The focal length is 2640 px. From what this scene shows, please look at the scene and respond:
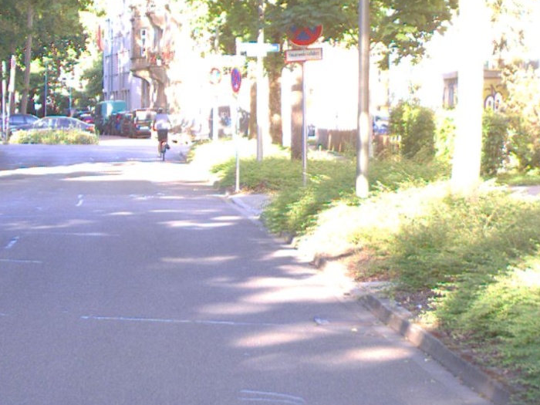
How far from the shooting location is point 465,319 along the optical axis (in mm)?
18593

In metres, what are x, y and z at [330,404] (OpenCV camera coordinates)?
(0.32, 1.07, 14.14)

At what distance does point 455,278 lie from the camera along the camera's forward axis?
73.9 ft

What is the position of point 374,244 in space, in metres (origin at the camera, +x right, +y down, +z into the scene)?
(1.11, 0.44, 28.00)

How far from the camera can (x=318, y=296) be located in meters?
22.7

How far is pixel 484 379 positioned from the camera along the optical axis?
15836 millimetres

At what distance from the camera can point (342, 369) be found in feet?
53.2

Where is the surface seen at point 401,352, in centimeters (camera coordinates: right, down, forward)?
(86, 98, 1730)

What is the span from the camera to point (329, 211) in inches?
1257

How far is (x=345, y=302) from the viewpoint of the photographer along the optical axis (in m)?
22.3

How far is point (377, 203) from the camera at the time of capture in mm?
30581

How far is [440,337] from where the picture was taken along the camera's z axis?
1885 cm
